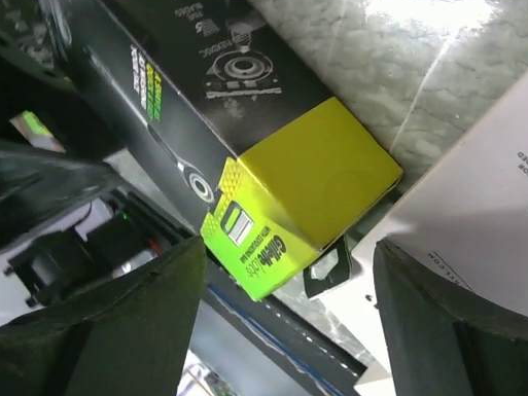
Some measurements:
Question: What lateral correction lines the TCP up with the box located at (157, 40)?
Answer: left by 5.0 cm

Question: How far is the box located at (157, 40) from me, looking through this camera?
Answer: ~15.2 cm

